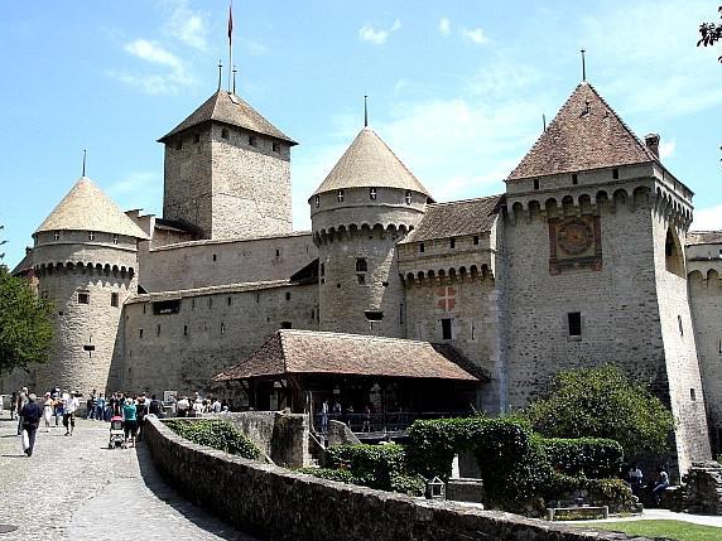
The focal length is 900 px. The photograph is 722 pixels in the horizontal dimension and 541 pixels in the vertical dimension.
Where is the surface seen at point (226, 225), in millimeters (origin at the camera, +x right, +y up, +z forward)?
(-8139, 2751, 54706)

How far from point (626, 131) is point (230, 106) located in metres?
30.2

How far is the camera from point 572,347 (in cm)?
3295

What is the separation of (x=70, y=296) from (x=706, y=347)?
95.0ft

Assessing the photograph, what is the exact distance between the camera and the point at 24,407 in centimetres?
1897

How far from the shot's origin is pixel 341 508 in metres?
7.71

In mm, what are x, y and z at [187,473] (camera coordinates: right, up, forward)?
(-2435, -2851, 12646)

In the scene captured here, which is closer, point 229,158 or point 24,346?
point 24,346

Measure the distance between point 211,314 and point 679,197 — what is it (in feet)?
67.9

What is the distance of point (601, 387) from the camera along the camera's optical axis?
30.1 m

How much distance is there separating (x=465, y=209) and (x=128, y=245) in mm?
18505

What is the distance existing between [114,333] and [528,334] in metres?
21.3

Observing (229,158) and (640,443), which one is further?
(229,158)

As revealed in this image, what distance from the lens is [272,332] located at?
39.4 metres

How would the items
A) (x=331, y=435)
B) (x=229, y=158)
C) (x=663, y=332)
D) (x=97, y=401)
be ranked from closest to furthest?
(x=331, y=435) → (x=663, y=332) → (x=97, y=401) → (x=229, y=158)

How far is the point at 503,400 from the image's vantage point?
109 feet

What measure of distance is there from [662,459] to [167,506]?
75.2ft

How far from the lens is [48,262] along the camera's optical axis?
4444cm

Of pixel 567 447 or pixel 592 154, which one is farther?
pixel 592 154

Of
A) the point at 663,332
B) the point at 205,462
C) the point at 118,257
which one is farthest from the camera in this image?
the point at 118,257

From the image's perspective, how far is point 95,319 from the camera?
144 ft

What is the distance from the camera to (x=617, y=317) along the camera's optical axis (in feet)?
106

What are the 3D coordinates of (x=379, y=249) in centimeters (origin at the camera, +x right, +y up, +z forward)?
(73, 86, 3630)
